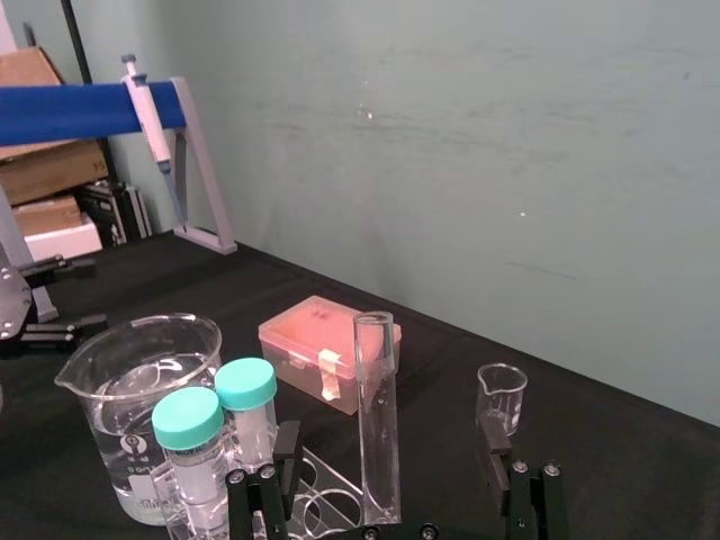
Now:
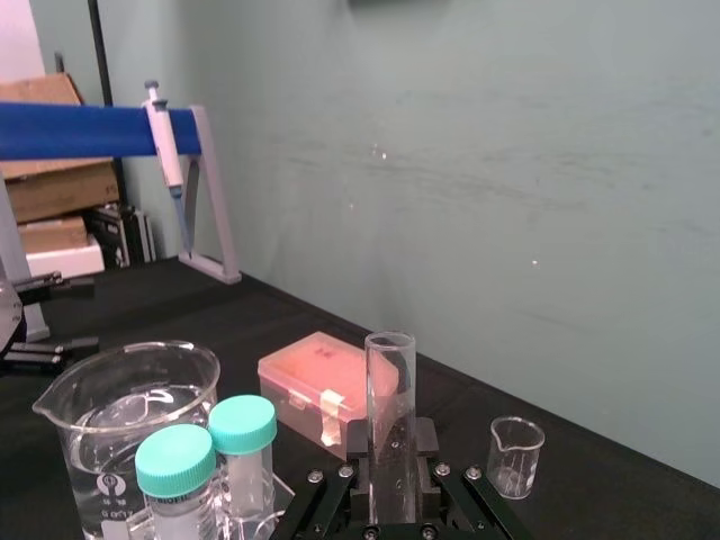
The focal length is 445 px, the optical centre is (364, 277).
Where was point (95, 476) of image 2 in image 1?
[118, 438]
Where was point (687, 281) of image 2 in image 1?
[669, 225]
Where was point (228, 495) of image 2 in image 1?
[239, 446]
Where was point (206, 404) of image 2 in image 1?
[212, 369]
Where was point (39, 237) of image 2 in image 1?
[34, 219]
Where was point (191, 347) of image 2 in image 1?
[193, 318]
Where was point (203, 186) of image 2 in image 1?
[191, 158]
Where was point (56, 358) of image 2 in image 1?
[69, 336]
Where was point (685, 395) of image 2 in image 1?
[668, 334]
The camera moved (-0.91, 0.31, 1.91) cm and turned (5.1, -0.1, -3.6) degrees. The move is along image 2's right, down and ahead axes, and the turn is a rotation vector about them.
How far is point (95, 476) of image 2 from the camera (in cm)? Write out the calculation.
Match in image 1: (118, 438)
Lens distortion: small
With the camera's turn undone = (118, 438) rotated by (-5.1, 0.1, 3.6) degrees = (99, 468)
Disparity in y = 468 − 476 = -8 px, too small to triangulate
Estimated depth ≈ 23.6 cm
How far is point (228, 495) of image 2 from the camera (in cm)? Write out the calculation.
Match in image 1: (239, 446)
Lens distortion: small
With the camera's turn undone = (239, 446) rotated by (-5.1, 0.1, 3.6) degrees = (223, 484)
Disparity in y = 484 − 495 = -11 px
Pixels from centre = 484 − 277 = 207 px
Depth = (focal length × move down − pixels from centre × move ahead) ÷ disparity = (445 × 0.31 − 207 × 1.91) ÷ (-11) = (137.95 − 395.37) ÷ (-11) = -257.42 ÷ (-11) = 23.4 cm
